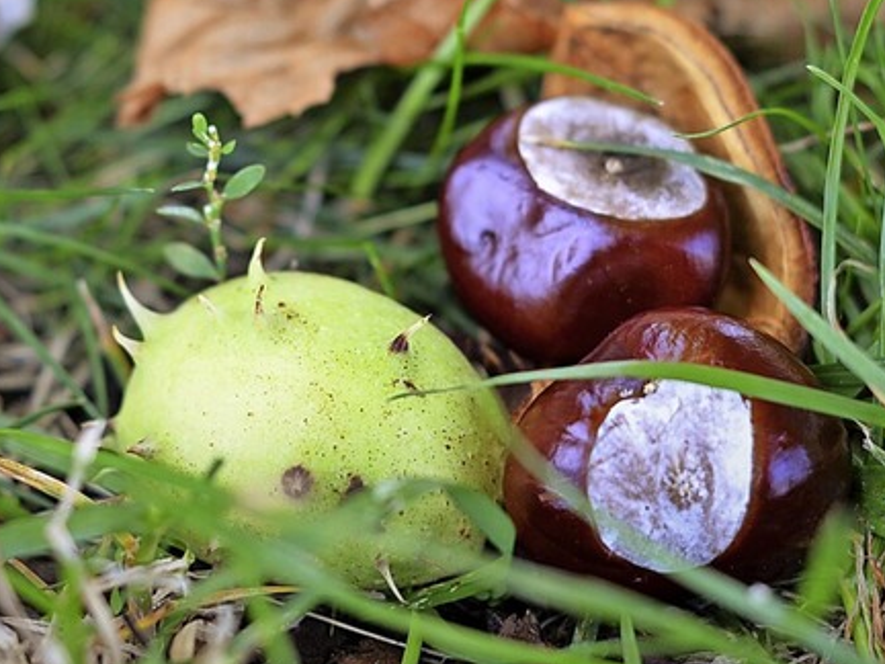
How big is the sprout with leaves along its longest side?
1: 1.9in 2: 1.1in 3: 0.6in
3
0.7in of clearance, enough for the green chestnut husk?
1: Yes 2: No
2
What's the sprout with leaves's width? Use inches.
0.4in.
